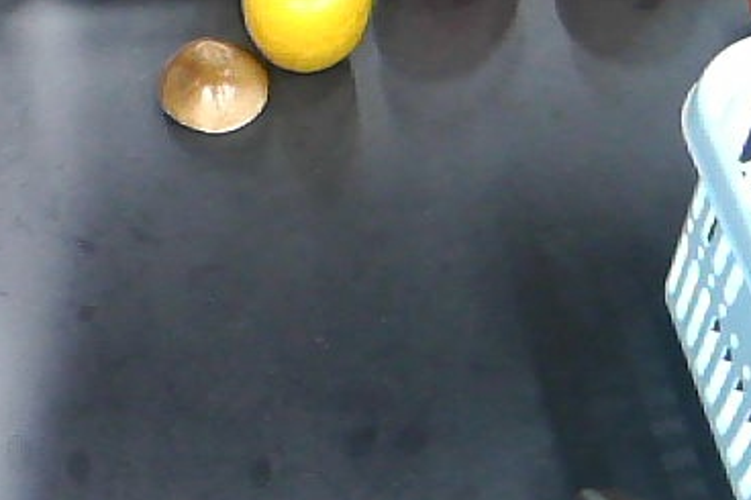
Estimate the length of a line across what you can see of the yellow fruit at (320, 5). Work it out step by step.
True size ≈ 7.7 cm
Opposite edges: (243, 5), (370, 5)
Apparent size = 370 − 243 = 127 px
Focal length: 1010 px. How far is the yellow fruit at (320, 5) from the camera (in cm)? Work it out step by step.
Distance from the camera = focal length × true size ÷ apparent size = 1010 × 7.7 ÷ 127 = 61.2 cm
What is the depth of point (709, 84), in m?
0.415
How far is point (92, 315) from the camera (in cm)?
55.6
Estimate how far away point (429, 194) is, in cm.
58.7
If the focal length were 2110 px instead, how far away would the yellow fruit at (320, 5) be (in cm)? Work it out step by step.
Distance from the camera = focal length × true size ÷ apparent size = 2110 × 7.7 ÷ 127 = 127.9 cm
